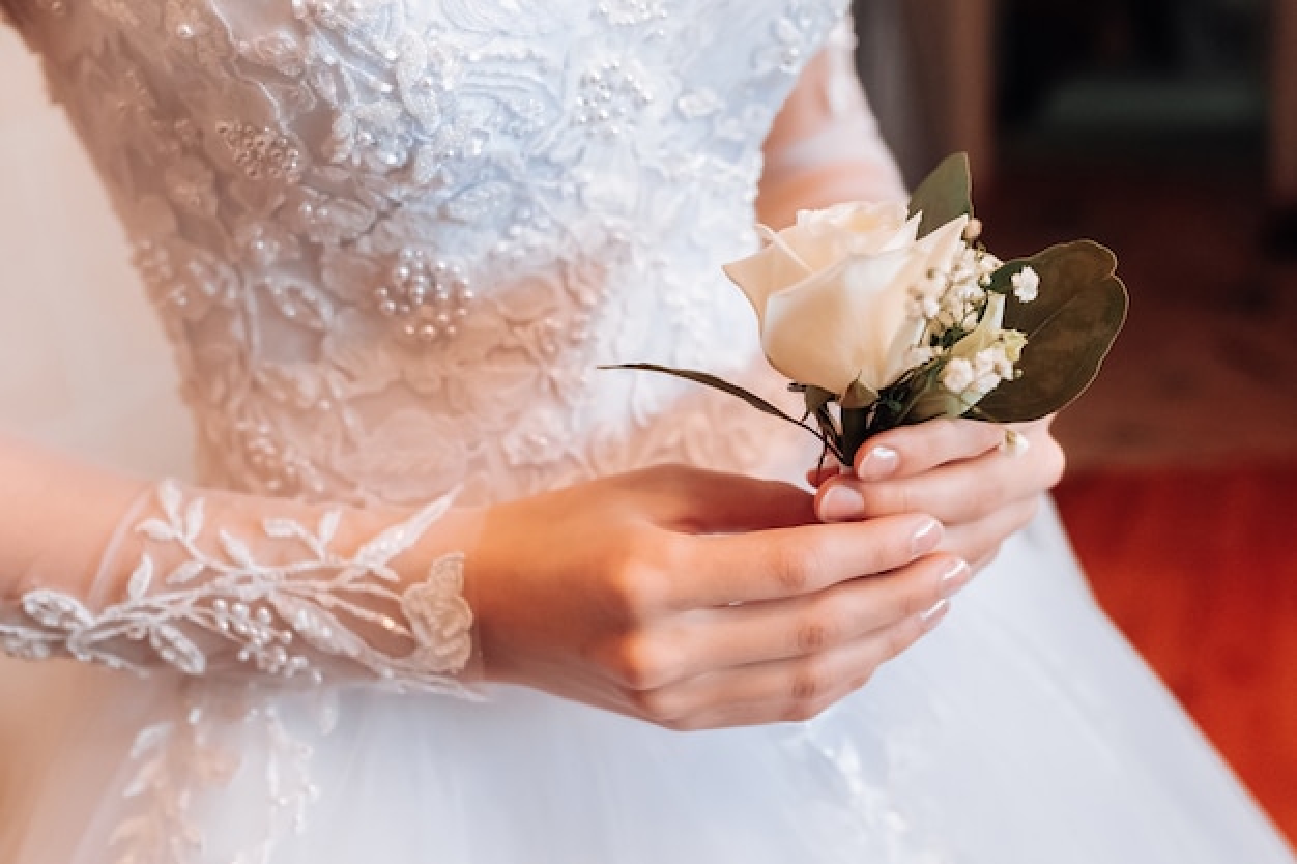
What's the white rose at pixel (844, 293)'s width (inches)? 2 in
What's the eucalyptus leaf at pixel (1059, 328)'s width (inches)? 2 in
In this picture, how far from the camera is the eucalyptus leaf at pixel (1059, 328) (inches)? 29 in
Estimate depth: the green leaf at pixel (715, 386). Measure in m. 0.74 m
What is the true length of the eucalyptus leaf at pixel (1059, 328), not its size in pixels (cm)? 6 cm
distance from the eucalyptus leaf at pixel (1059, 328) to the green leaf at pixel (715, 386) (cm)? 12 cm
